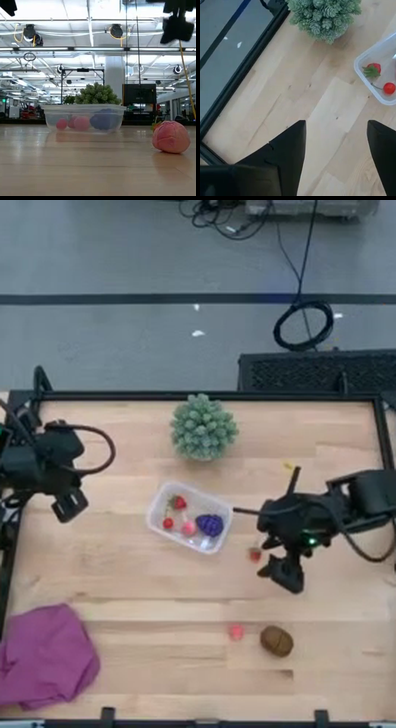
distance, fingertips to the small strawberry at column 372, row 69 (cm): 29.6
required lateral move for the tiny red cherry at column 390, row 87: right
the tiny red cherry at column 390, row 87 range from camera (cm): 37.0
